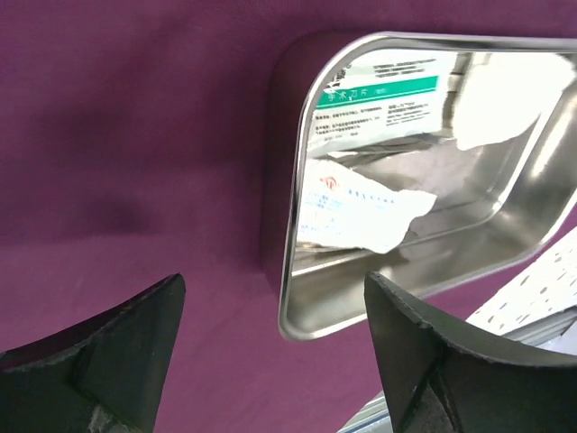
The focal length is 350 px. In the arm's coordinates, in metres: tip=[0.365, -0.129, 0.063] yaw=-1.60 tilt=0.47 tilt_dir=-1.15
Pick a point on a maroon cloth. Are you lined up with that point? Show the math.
Maroon cloth: pixel (132, 99)
Spot straight below the gripper: (243, 223)
Error right in the picture ≈ -0.037 m
Error up in the picture ≈ 0.068 m
Picture right, in the arm's axes = (cos(yaw), sin(yaw)) = (cos(-1.60), sin(-1.60)) = (-0.029, -1.000)
Picture up, in the arm's axes = (-sin(yaw), cos(yaw)) = (1.000, -0.029)
Move = error right × picture right + error up × picture up = -0.037 × (-0.029, -1.000) + 0.068 × (1.000, -0.029) = (0.069, 0.035) m
Target = tip + move = (0.365, -0.129) + (0.069, 0.035) = (0.434, -0.094) m
Distance to move = √(0.069² + 0.035²) = 0.077 m
Lined up (within 0.02 m)? 0.077 ≥ 0.02, so no
